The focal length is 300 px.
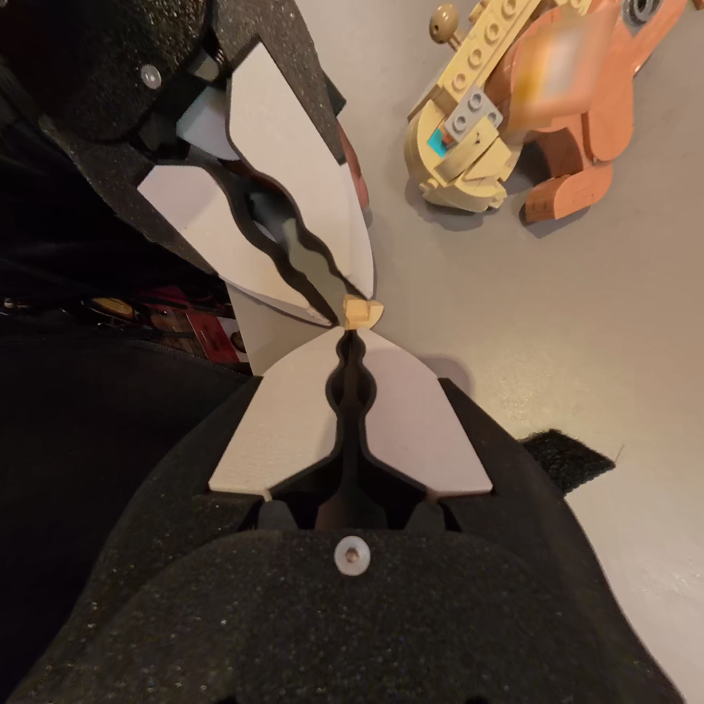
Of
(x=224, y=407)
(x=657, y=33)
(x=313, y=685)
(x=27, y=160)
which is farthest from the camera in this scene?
(x=27, y=160)

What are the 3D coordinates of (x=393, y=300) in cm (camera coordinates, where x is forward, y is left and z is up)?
(14.8, -2.1, 2.6)

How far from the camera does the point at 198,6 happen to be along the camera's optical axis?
3.35 inches

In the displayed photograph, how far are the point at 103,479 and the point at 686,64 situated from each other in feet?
1.042

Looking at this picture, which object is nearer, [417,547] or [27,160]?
[417,547]

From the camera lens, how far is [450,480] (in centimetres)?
6.6

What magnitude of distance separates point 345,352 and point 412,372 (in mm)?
34

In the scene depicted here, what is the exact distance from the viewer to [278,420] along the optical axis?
8.0 centimetres

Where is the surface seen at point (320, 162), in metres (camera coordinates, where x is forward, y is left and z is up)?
(0.107, 0.011, 0.069)

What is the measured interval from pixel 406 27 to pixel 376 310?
0.171 m

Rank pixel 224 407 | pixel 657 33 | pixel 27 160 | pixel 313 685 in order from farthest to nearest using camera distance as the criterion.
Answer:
pixel 27 160 > pixel 657 33 > pixel 224 407 > pixel 313 685

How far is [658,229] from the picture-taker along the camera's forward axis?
11.5 centimetres

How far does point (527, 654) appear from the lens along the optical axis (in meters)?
0.040

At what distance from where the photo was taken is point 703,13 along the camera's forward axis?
0.398 ft

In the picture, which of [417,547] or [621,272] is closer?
[417,547]

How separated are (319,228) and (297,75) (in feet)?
0.152

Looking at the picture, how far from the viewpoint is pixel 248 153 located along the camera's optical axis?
10.5cm

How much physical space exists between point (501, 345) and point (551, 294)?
2.9 cm

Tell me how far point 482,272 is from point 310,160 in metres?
0.086

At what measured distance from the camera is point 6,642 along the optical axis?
4.30 inches

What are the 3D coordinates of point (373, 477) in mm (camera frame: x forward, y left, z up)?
(72, -5, -30)

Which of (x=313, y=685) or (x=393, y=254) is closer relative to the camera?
(x=313, y=685)

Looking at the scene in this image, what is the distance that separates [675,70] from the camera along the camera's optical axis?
122 mm
